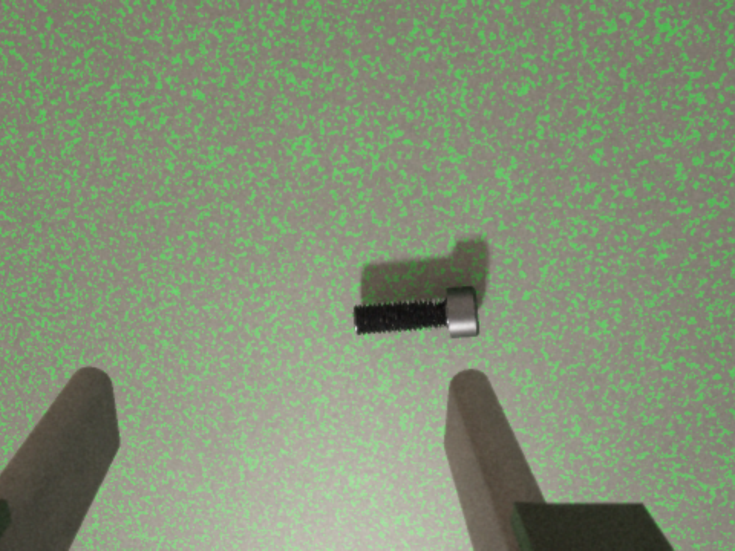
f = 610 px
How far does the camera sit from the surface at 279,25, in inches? 8.6in.
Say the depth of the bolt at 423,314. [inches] 8.9in.
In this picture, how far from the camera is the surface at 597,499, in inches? 9.8in.
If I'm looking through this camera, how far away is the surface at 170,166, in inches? 9.3in.
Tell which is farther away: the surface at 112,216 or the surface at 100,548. The surface at 100,548.
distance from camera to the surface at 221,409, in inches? 10.3in.
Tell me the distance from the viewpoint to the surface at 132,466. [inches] 10.8in.
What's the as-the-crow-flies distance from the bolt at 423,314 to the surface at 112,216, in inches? 5.2in.
